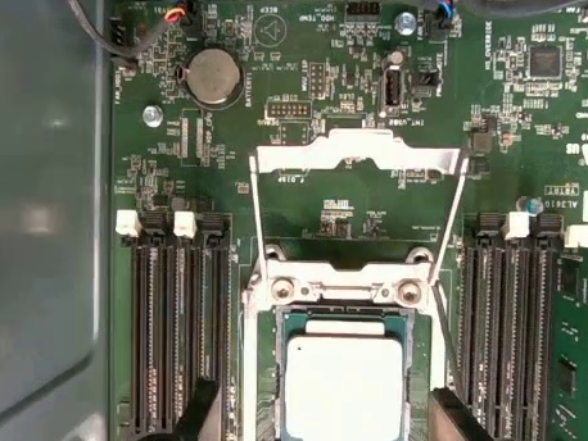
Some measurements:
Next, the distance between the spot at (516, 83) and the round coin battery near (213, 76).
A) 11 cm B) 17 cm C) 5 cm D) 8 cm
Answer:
A)
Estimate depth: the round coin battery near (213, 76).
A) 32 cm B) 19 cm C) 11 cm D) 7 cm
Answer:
B)
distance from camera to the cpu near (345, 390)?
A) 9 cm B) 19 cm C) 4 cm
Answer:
B)
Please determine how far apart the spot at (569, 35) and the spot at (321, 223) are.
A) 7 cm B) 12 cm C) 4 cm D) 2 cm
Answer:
B)
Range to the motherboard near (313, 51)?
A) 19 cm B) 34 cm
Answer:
A)
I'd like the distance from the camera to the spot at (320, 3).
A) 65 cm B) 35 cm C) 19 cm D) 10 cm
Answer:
C)
